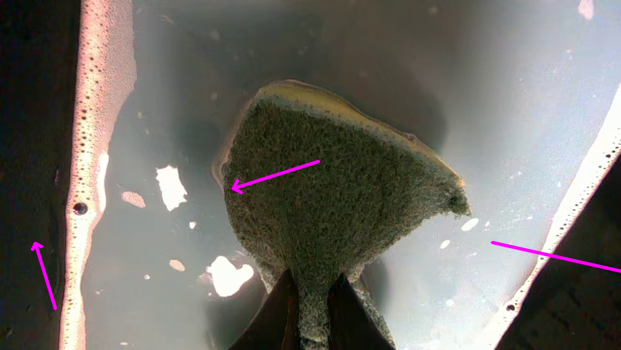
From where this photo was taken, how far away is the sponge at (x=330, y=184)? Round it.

8 centimeters

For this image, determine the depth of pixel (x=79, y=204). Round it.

10 centimeters

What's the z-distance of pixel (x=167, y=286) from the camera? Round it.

11 centimeters

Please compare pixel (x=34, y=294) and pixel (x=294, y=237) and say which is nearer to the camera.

pixel (x=294, y=237)

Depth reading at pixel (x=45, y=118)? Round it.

9 centimeters

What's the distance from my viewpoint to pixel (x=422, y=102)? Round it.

10 centimeters

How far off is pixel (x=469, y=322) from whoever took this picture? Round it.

14 centimeters

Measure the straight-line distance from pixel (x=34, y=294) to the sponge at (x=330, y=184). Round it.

11 centimeters

